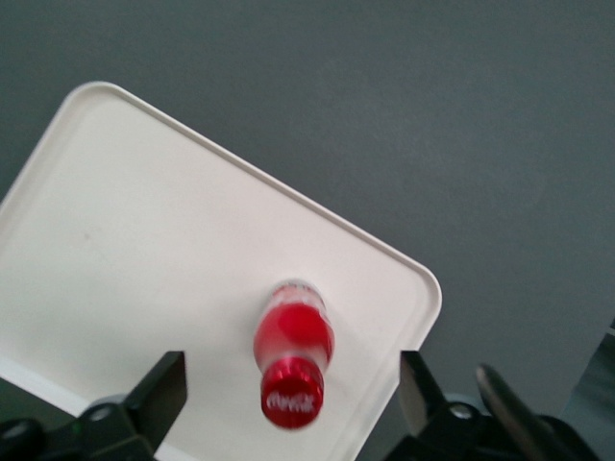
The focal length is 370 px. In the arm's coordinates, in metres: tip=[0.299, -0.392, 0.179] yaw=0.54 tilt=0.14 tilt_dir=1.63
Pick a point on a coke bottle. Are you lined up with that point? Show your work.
Coke bottle: pixel (292, 367)
Spot straight below the gripper: (288, 308)
Gap right in the picture ≈ 0.002 m
Gap up in the picture ≈ -0.020 m
Picture right, in the arm's axes = (cos(yaw), sin(yaw)) = (cos(0.54), sin(0.54)) = (0.858, 0.514)
Picture up, in the arm's axes = (-sin(yaw), cos(yaw)) = (-0.514, 0.858)
Move = gap right · picture right + gap up · picture up = 0.002 · (0.858, 0.514) + (-0.020) · (-0.514, 0.858) = (0.012, -0.016) m
Target = tip + move = (0.299, -0.392) + (0.012, -0.016) = (0.311, -0.408) m
Length of the move = √(0.012² + (-0.016)²) = 0.02000 m
Lined up (within 0.02 m)? 0.02000 ≥ 0.02, so no
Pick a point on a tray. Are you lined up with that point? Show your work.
Tray: pixel (144, 278)
Spot straight below the gripper: (288, 308)
Gap right in the picture ≈ -0.127 m
Gap up in the picture ≈ 0.013 m
Picture right, in the arm's axes = (cos(yaw), sin(yaw)) = (cos(0.54), sin(0.54)) = (0.858, 0.514)
Picture up, in the arm's axes = (-sin(yaw), cos(yaw)) = (-0.514, 0.858)
Move = gap right · picture right + gap up · picture up = -0.127 · (0.858, 0.514) + 0.013 · (-0.514, 0.858) = (-0.116, -0.054) m
Target = tip + move = (0.299, -0.392) + (-0.116, -0.054) = (0.183, -0.446) m
Length of the move = √((-0.116)² + (-0.054)²) = 0.128 m
Lined up (within 0.02 m)? 0.128 ≥ 0.02, so no
